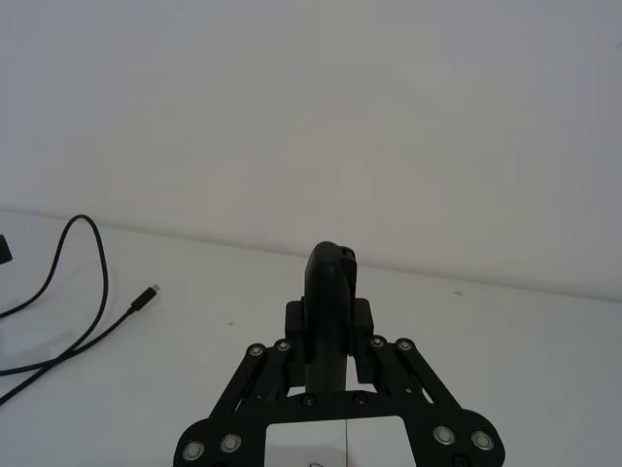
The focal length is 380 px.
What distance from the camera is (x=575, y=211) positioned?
0.489m

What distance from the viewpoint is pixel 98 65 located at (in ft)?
1.727

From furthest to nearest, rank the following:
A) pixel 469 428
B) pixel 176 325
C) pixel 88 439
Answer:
pixel 176 325
pixel 88 439
pixel 469 428

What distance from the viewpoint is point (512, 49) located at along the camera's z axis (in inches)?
16.84

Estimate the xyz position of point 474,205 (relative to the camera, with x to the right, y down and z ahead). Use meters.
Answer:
(0.221, -0.038, 0.521)

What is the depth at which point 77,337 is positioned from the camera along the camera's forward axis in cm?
41.0

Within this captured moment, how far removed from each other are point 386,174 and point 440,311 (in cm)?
19.7

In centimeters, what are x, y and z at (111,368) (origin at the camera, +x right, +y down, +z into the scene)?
(-19.9, 13.3, 37.4)

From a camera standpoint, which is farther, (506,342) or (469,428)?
(506,342)

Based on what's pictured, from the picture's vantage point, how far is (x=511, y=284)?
1.841ft

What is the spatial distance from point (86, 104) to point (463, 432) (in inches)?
25.12

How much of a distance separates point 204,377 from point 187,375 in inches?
0.68

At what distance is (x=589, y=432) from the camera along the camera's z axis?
0.331 m

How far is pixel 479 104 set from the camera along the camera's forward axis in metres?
0.463

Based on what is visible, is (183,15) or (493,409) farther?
(183,15)

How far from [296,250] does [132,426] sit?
1.149ft

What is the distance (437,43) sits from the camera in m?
0.444

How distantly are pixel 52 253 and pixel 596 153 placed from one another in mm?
723

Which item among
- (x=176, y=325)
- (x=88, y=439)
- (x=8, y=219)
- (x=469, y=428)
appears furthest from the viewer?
(x=8, y=219)

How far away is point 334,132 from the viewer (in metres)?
0.517

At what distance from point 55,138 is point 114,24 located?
0.211 metres

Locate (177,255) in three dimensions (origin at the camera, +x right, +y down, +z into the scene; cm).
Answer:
(-19.5, 3.2, 55.0)
